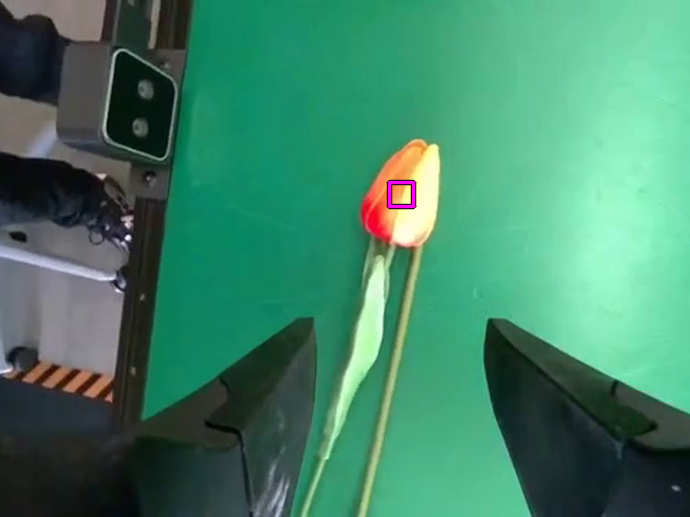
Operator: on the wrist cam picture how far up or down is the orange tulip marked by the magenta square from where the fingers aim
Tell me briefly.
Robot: 1.3 centimeters up in the tool frame.
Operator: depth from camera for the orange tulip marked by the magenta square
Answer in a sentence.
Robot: It's about 19.6 centimeters away.
